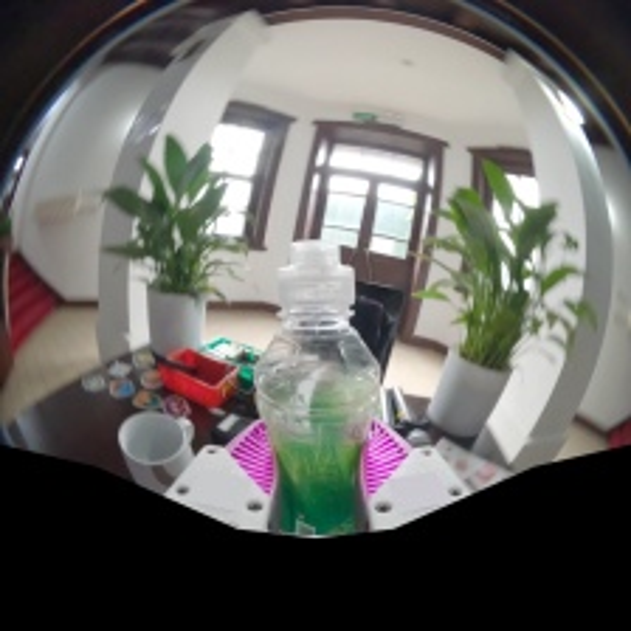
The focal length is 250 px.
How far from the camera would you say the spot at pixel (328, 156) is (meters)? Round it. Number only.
3.09
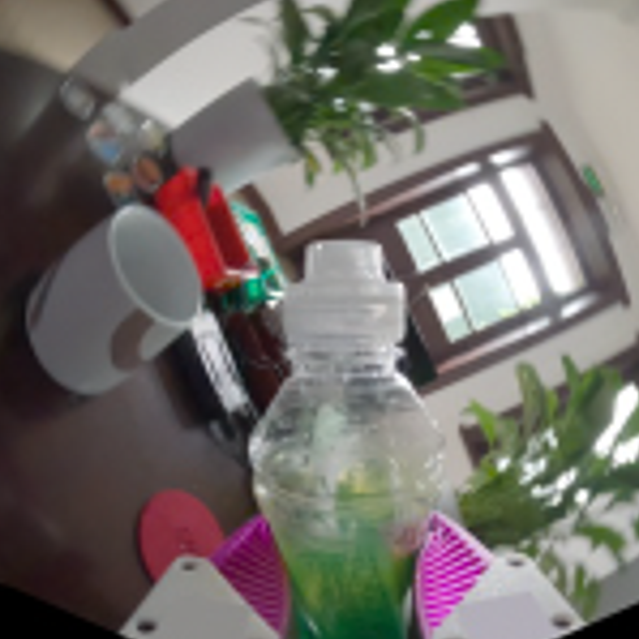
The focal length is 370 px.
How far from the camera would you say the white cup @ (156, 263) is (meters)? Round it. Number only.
0.24
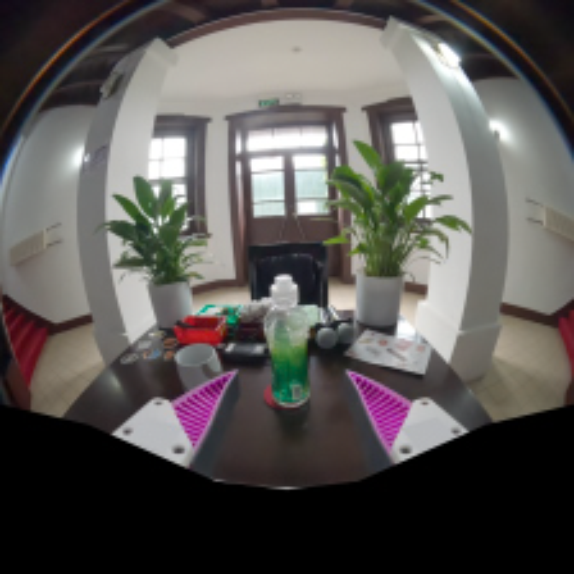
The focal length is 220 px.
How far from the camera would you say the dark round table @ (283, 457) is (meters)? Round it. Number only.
0.26
